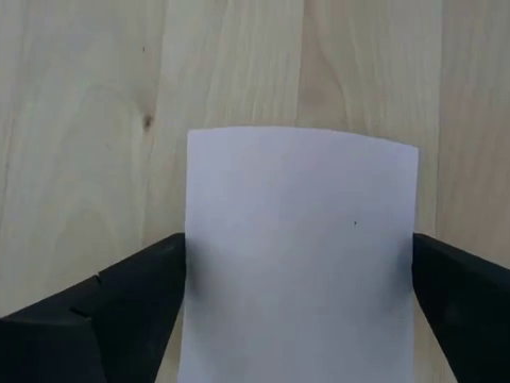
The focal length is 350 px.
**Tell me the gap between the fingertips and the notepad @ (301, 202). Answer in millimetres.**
25 mm

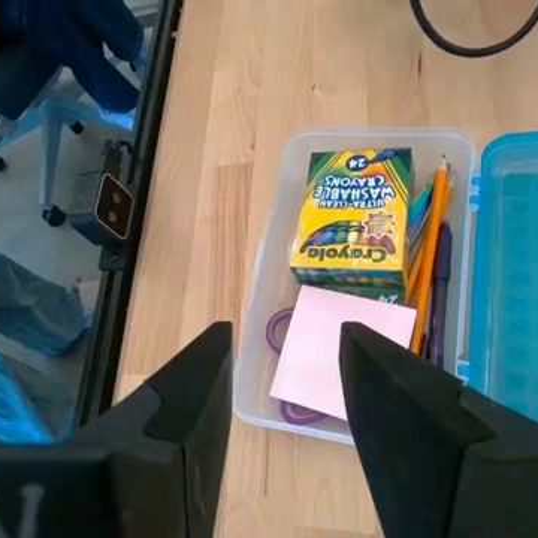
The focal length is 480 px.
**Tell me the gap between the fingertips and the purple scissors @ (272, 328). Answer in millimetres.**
235 mm

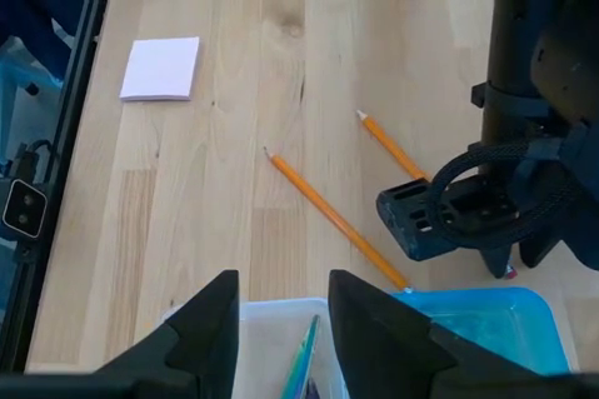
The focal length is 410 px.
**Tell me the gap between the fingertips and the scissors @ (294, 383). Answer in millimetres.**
212 mm

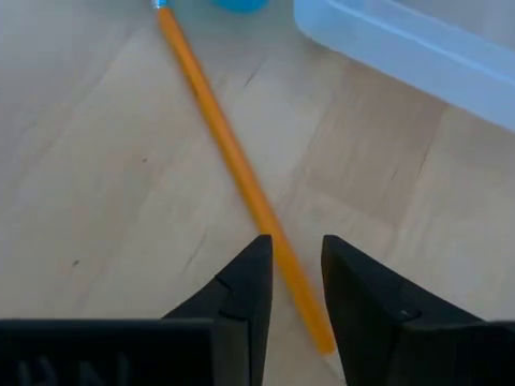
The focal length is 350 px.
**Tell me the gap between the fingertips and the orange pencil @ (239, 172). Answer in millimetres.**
46 mm

